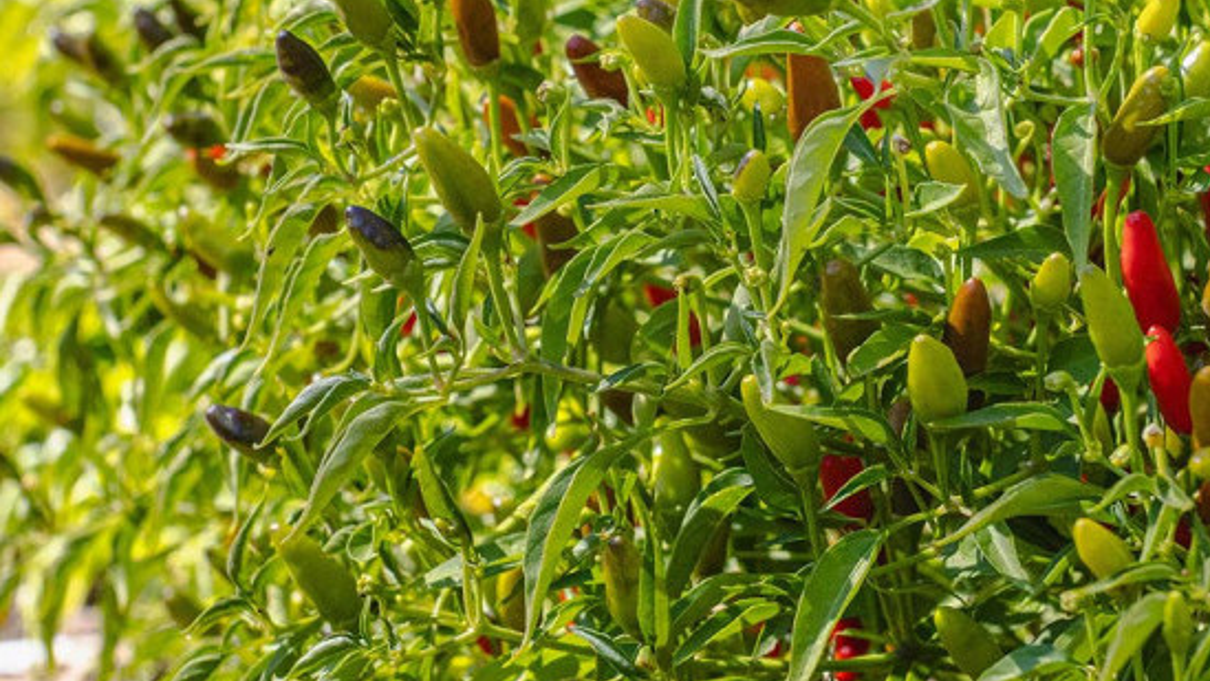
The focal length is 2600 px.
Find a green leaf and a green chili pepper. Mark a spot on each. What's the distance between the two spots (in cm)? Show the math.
Green leaf: pixel (807, 188), depth ≈ 51.4 cm
Green chili pepper: pixel (459, 184), depth ≈ 55.7 cm
Gap in the image plane ≈ 7.4 cm
Depth gap = 55.7 - 51.4 = 4.3 cm
Distance = √(gap in the image plane² + depth gap²) = √(7.4² + 4.3²) = 8.6 cm
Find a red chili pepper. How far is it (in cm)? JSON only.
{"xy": [1149, 274], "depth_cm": 55.8}
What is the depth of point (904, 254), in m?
0.592
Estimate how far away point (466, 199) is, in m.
0.559
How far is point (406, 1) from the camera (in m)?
0.601
